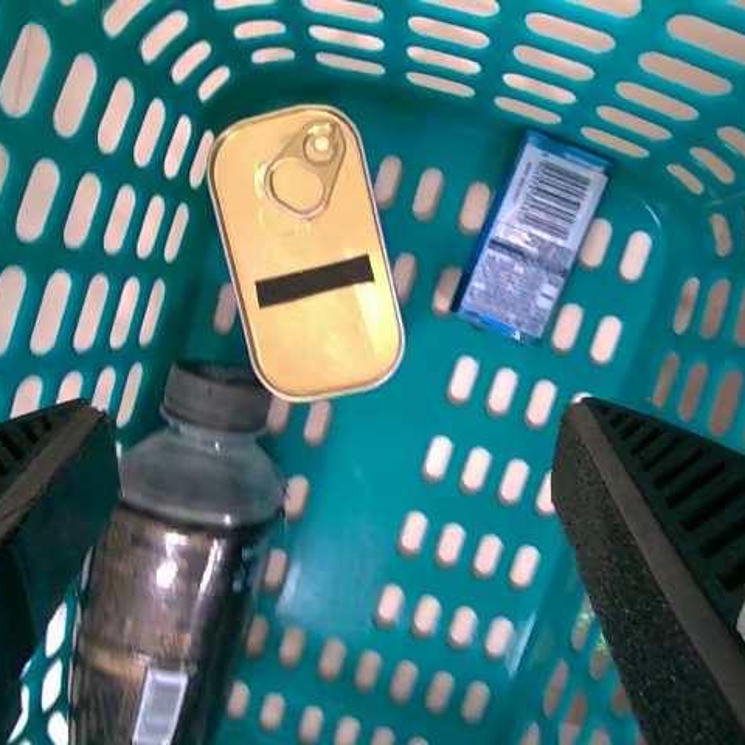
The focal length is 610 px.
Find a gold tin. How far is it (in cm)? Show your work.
Pixel: (289, 179)
Endpoints: (273, 113), (339, 392)
Span in the image = √((339 - 273)² + (392 - 113)²) = 287 px
Physical span ≈ 10.1 cm
Distance from the camera = focal length × physical span / span in the image = 610 × 10.1 / 287 = 21.5 cm
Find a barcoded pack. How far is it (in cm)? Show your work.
Pixel: (517, 272)
Endpoints: (493, 328), (569, 147)
Span in the image = √((569 - 493)² + (328 - 147)²) = 196 px
Physical span ≈ 7.5 cm
Distance from the camera = focal length × physical span / span in the image = 610 × 7.5 / 196 = 23.3 cm
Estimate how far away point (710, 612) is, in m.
0.068
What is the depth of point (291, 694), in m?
0.292
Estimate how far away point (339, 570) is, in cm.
28.3
